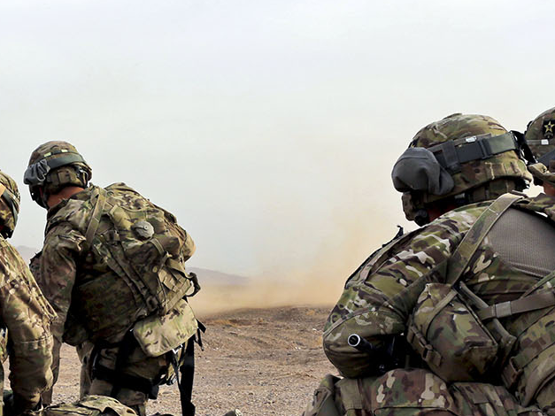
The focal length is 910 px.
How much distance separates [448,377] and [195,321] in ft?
12.1

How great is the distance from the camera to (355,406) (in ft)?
9.46

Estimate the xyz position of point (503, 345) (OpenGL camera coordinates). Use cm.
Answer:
(63, -39, -270)

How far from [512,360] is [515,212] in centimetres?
46

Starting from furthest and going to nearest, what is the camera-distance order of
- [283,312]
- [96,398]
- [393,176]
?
[283,312] → [96,398] → [393,176]

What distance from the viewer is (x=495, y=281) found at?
9.07ft

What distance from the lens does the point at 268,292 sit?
27389mm

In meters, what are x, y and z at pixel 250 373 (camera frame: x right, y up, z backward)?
(-0.33, -1.99, -10.97)

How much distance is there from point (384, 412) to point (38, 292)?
8.05 feet

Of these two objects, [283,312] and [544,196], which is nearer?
[544,196]

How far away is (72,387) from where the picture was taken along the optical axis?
9003 millimetres

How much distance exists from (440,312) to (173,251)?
3.43 metres

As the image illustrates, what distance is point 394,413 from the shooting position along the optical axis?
276 cm

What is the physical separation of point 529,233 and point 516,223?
47mm

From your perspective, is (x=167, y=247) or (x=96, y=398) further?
(x=167, y=247)

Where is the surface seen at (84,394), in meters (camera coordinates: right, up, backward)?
(-1.30, -1.26, -6.06)

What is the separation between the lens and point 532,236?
9.31 feet

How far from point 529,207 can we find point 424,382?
635 mm

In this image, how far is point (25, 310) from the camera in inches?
179

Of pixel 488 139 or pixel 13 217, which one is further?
pixel 13 217

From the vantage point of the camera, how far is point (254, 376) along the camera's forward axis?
1071 centimetres

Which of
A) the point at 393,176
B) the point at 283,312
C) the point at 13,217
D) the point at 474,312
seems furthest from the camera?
the point at 283,312

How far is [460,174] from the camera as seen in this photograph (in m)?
3.30
